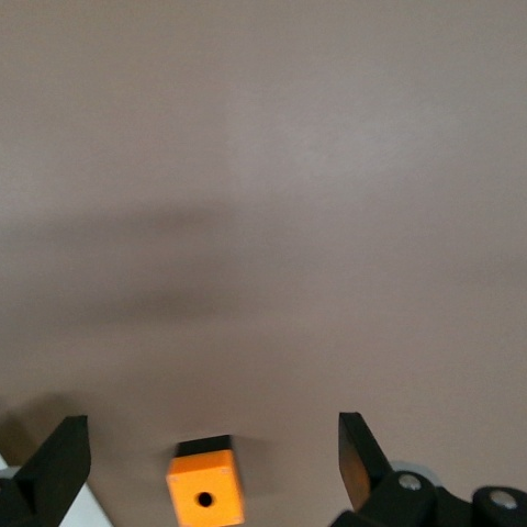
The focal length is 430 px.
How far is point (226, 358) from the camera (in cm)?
52.0
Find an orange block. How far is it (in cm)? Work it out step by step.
Position in the image: (203, 478)
Opposite edges: (169, 490), (239, 478)
Size in the image = sqrt((239 - 169)**2 + (490 - 478)**2) = 71 px
Physical size ~ 8.1 cm
Depth = focal length * physical size / size in the image = 430 * 8.1 / 71 = 49.1 cm
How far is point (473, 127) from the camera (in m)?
0.456
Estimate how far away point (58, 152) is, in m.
0.477
